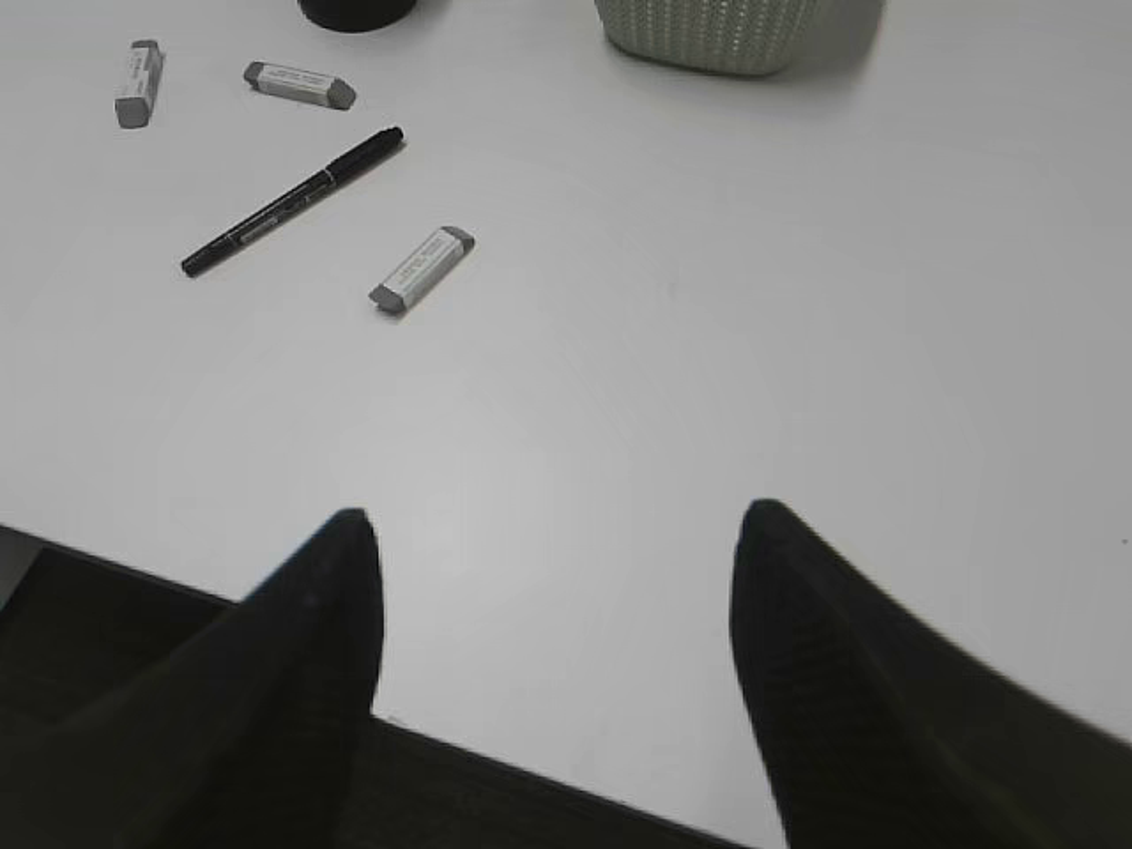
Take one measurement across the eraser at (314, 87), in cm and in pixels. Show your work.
True span ≈ 6.6 cm
Edges: (244, 73), (355, 96)
Apparent span = √((355 - 244)² + (96 - 73)²) = 113 px
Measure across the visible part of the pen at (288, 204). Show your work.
True span ≈ 13.5 cm
Edges: (185, 270), (400, 133)
Apparent span = √((400 - 185)² + (270 - 133)²) = 255 px
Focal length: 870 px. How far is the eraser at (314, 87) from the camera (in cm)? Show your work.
Depth = focal length · true span / apparent span = 870 · 6.6 / 113 = 50.8 cm
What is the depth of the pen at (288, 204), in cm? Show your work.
Depth = focal length · true span / apparent span = 870 · 13.5 / 255 = 46.1 cm
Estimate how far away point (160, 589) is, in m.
0.377
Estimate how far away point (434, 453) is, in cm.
38.5
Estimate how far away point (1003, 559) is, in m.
0.357
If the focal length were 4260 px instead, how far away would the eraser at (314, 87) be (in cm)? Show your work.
Depth = focal length · true span / apparent span = 4260 · 6.6 / 113 = 248.8 cm
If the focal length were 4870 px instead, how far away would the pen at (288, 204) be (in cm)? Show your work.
Depth = focal length · true span / apparent span = 4870 · 13.5 / 255 = 257.8 cm
